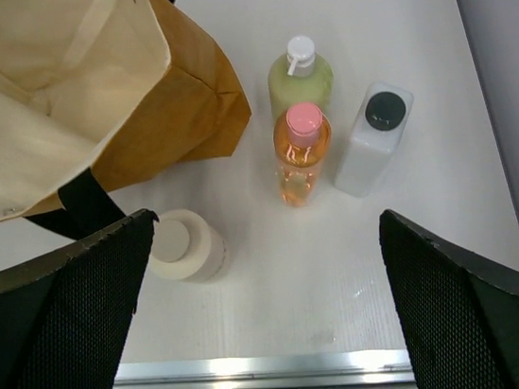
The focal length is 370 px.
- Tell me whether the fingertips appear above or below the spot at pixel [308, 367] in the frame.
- Above
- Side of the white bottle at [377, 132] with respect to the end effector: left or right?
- Right
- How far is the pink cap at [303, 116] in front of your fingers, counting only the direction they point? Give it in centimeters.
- 15.2 centimeters
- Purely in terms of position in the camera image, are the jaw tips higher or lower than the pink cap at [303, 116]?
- Lower
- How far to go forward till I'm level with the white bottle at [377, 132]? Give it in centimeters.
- 16.5 centimeters
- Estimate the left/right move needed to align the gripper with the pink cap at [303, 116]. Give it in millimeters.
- Right 30 millimeters
